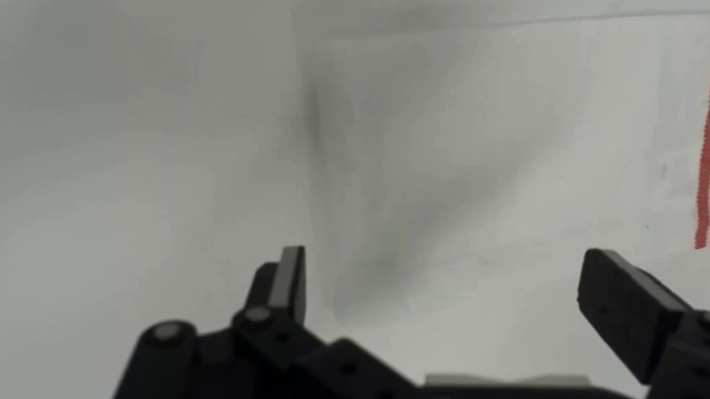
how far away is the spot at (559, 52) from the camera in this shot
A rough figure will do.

10in

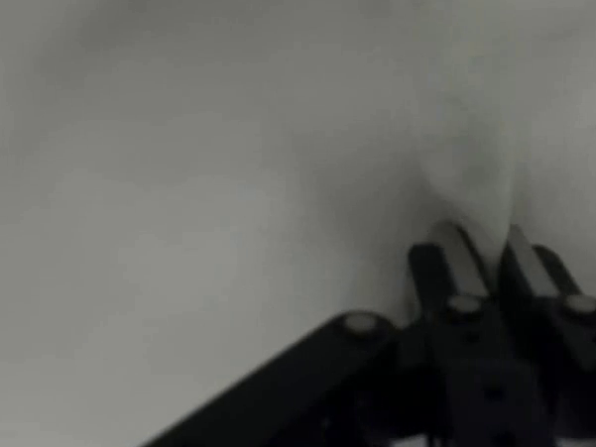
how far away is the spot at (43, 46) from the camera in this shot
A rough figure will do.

6in

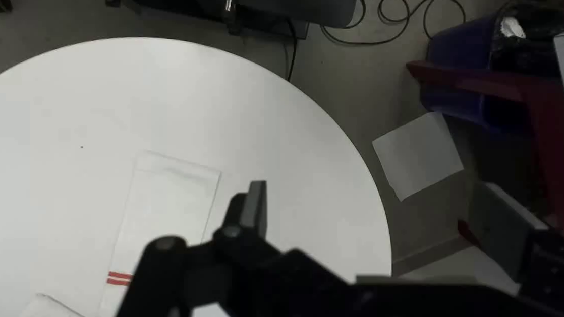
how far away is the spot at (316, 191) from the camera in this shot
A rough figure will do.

27in

